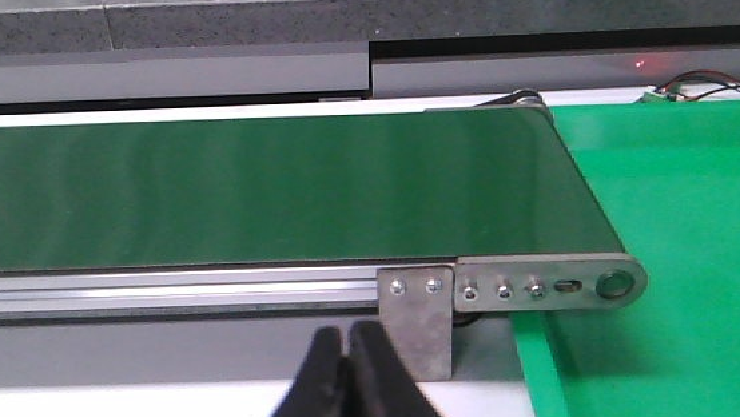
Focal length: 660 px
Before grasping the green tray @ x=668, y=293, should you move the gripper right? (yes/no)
Yes
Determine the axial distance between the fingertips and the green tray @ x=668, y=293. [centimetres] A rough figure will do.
22
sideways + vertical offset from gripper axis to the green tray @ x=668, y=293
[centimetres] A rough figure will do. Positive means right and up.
(17, -10)
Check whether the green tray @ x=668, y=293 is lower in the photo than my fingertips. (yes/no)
No
